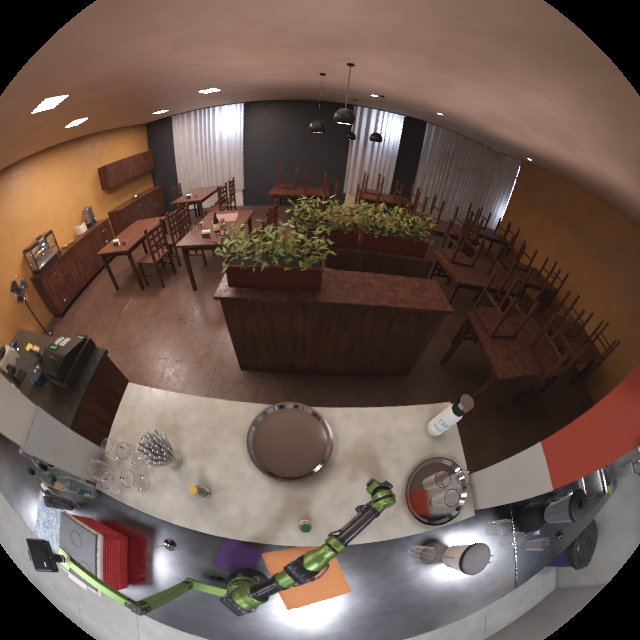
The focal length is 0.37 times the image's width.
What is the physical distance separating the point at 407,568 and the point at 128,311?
388.6 cm

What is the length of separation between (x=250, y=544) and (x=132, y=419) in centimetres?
80.7

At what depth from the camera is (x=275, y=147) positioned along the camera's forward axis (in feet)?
14.894

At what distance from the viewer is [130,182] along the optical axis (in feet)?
12.507

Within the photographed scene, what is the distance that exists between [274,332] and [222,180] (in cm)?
531.5

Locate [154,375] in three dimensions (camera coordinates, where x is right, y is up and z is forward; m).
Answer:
(-1.734, -0.581, 1.997)

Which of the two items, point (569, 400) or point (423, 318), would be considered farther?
point (569, 400)

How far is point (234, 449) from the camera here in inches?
33.61

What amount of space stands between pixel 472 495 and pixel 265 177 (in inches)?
258.36

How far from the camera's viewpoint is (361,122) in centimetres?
403.9

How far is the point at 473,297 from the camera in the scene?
11.393 feet

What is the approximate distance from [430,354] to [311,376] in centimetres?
141.2

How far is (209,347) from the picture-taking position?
234.3 cm

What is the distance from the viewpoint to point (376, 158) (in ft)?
15.272

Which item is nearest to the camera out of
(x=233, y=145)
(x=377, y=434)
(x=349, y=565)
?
(x=349, y=565)

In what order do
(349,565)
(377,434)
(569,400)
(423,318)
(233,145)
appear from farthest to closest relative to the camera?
1. (233,145)
2. (569,400)
3. (423,318)
4. (377,434)
5. (349,565)

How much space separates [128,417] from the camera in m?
0.842

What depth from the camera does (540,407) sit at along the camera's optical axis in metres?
1.966

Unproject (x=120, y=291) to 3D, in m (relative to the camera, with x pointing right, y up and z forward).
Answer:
(-3.268, 0.467, 2.865)

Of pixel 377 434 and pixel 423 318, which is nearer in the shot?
pixel 377 434

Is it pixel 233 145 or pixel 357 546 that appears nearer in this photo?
pixel 357 546

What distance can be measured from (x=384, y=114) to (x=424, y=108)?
1.645m

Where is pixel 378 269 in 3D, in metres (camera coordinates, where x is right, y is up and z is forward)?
(0.568, 0.490, 2.204)
